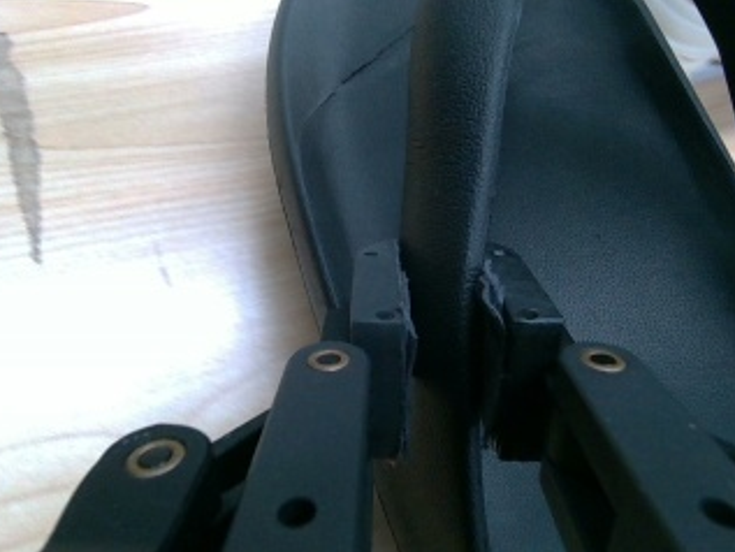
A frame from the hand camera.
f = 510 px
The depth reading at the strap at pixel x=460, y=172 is 9.6 cm.
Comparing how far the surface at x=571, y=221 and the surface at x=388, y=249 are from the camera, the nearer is the surface at x=388, y=249.
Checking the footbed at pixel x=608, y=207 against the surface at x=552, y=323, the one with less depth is the surface at x=552, y=323.
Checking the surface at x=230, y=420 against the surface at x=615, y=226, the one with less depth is the surface at x=230, y=420.
